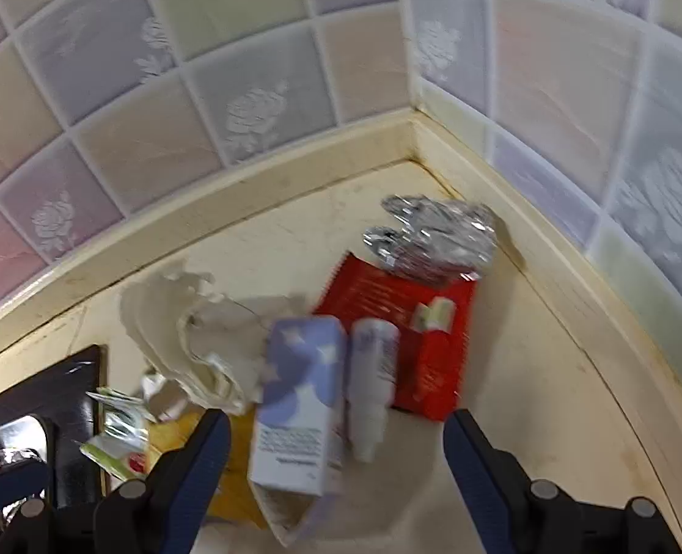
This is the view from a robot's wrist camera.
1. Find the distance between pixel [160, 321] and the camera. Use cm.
15.6cm.
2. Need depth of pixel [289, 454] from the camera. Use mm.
Depth: 149mm.
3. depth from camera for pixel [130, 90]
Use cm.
Maybe 21.0cm.
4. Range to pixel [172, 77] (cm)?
Looks like 21.6cm.
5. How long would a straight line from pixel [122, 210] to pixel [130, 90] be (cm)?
My estimate is 10.5cm.
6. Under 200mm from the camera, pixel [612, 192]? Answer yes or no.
yes
